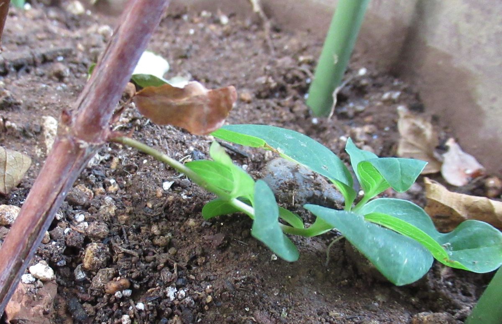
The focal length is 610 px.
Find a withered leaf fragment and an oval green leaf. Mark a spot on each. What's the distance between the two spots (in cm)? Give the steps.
Withered leaf fragment: at (187, 106), depth ≈ 19.0 cm
Oval green leaf: at (380, 245), depth ≈ 18.4 cm
Difference in the image plane ≈ 7.3 cm
Depth difference = 19.0 − 18.4 = 0.6 cm
Distance = √(difference in the image plane² + depth difference²) = √(7.3² + 0.6²) = 7.3 cm
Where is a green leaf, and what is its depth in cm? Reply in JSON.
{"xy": [291, 150], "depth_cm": 21.0}
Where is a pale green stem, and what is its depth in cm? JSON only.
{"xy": [185, 172], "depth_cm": 19.3}
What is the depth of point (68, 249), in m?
0.222
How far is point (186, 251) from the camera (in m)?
0.226
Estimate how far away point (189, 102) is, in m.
0.190
